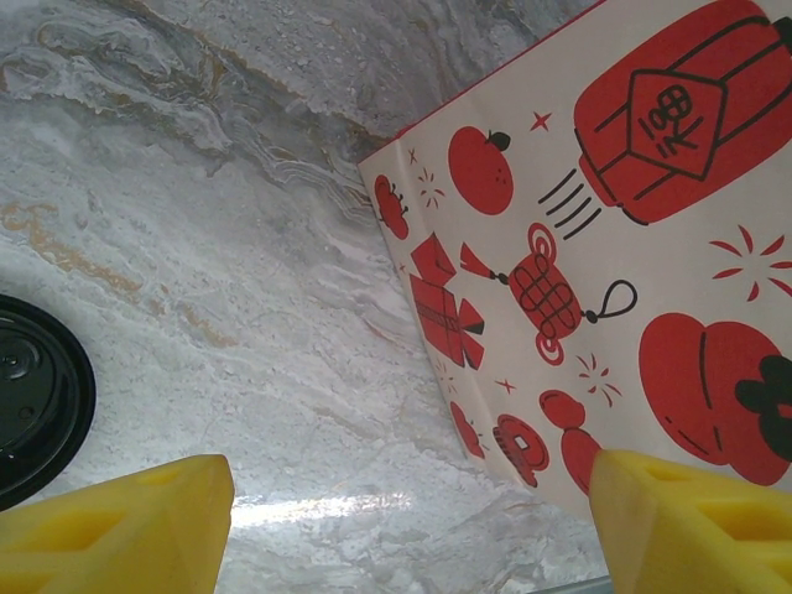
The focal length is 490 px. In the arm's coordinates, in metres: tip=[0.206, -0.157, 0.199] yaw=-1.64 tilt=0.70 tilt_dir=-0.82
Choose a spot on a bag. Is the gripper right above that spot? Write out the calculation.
Bag: at (594, 248)
Going straight down, the gripper lands at: (230, 377)
Offset right in the picture ≈ 0.099 m
Offset up in the picture ≈ 0.056 m
Picture right, in the arm's axes = (cos(yaw), sin(yaw)) = (cos(-1.64), sin(-1.64)) = (-0.069, -0.998)
Picture up, in the arm's axes = (-sin(yaw), cos(yaw)) = (0.998, -0.069)
Move = offset right × picture right + offset up × picture up = 0.099 × (-0.069, -0.998) + 0.056 × (0.998, -0.069) = (0.049, -0.103) m
Goal = tip + move = (0.206, -0.157) + (0.049, -0.103) = (0.255, -0.260) m
Distance to move = √(0.049² + (-0.103)²) = 0.114 m
Lined up (within 0.02 m)? 0.114 ≥ 0.02, so no
